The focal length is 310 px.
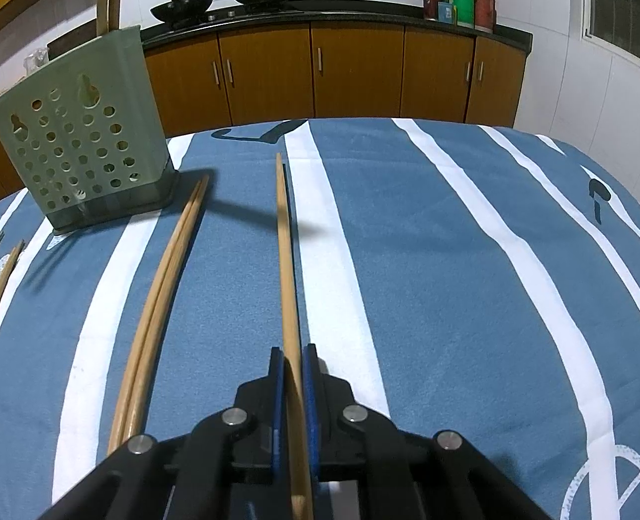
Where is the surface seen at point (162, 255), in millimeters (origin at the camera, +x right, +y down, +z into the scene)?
(-94, -4, 167)

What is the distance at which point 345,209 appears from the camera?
205mm

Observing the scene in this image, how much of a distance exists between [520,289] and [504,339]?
4.1cm

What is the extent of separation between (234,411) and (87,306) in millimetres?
140

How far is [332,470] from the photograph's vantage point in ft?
0.196

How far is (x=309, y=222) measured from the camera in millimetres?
195

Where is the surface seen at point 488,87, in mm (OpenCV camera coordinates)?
(887, -902, 1226)

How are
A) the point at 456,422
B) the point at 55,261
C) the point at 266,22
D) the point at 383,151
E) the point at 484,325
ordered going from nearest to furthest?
the point at 456,422 → the point at 484,325 → the point at 55,261 → the point at 383,151 → the point at 266,22

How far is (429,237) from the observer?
0.186 metres

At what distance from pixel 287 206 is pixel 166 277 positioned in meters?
0.094

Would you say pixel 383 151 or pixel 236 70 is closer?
pixel 383 151

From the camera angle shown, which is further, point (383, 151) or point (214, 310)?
point (383, 151)

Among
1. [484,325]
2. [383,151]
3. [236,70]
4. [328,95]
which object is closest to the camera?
[484,325]

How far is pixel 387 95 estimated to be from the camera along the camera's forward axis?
1.256 metres

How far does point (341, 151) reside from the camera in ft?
0.882

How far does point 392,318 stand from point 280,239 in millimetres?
78

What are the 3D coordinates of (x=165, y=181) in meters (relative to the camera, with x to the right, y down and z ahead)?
(-0.119, -0.064, 0.212)

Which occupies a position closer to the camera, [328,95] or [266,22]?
[266,22]

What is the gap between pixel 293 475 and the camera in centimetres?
9.0

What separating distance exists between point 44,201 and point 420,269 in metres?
0.291

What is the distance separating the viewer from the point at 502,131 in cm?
34.7

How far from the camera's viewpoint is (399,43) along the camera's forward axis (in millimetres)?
1067

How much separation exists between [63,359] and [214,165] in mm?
202
